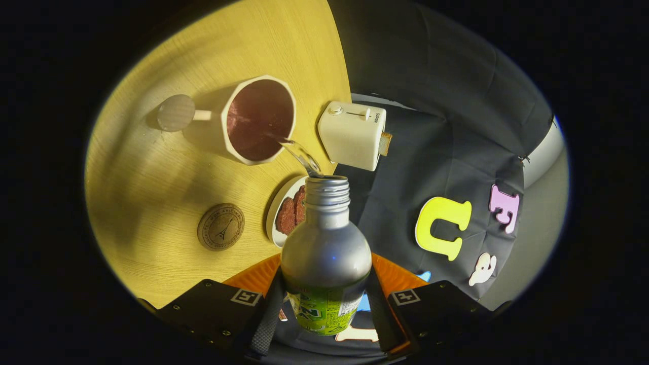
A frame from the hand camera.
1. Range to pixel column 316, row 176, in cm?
About 9.8 cm.
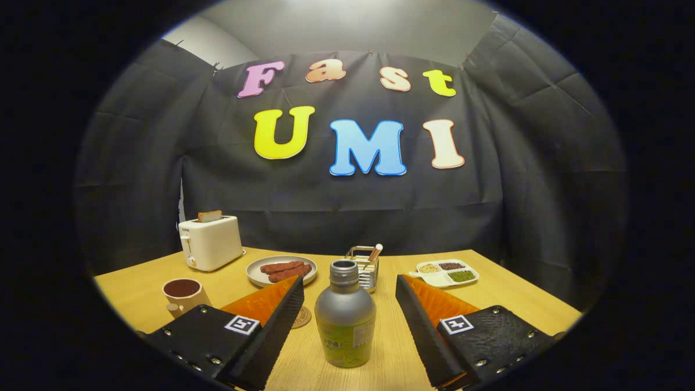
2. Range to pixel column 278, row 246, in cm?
About 80.9 cm.
